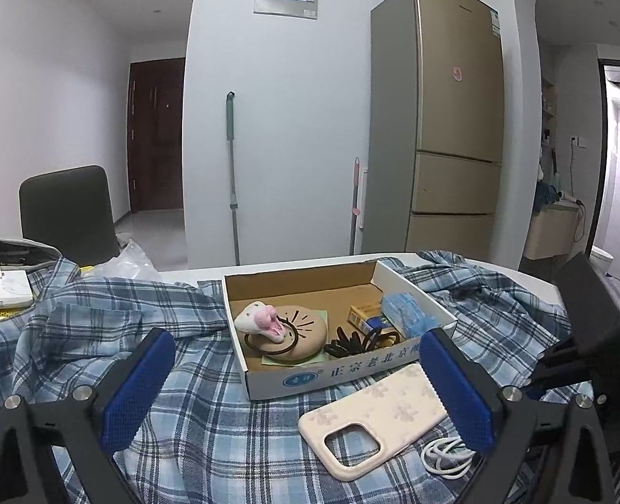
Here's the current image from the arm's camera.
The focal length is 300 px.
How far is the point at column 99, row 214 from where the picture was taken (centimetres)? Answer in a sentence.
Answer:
The camera is separated from the point at column 99, row 214 by 83.4 cm.
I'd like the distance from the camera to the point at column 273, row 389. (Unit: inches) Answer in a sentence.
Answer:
The estimated depth of the point at column 273, row 389 from the camera is 9.3 in.
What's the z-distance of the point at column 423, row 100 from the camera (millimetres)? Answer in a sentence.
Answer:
From the viewpoint of this photo, the point at column 423, row 100 is 963 mm away.
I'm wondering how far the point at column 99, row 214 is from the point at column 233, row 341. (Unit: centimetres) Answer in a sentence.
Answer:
Measured in 3D, the distance from the point at column 233, row 341 to the point at column 99, row 214 is 90.6 cm.
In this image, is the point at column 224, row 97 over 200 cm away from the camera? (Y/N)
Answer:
N
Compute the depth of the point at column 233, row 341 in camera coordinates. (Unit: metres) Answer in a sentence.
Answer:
In camera coordinates, the point at column 233, row 341 has a depth of 0.257 m.
